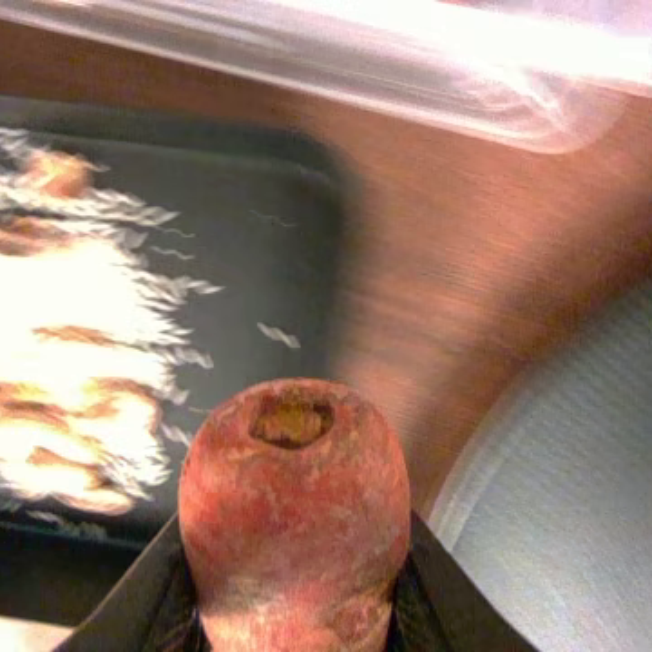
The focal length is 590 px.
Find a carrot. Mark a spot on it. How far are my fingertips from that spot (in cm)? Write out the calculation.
Where the fingertips would meet: at (297, 536), depth ≈ 9.5 cm
Carrot: at (294, 479), depth ≈ 6.7 cm
Forward = object depth − fingertip depth = 6.7 − 9.5 = -2.8 cm
Right of the fingertips ≈ 0.0 cm
Down from the fingertips ≈ -1.6 cm
Straight-line distance = √(forward² + right² + down²) = √((-2.8)² + 0.0² + (-1.6)²) = 3.2 cm
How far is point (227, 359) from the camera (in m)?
0.231
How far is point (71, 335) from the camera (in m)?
0.228
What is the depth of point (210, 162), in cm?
21.3
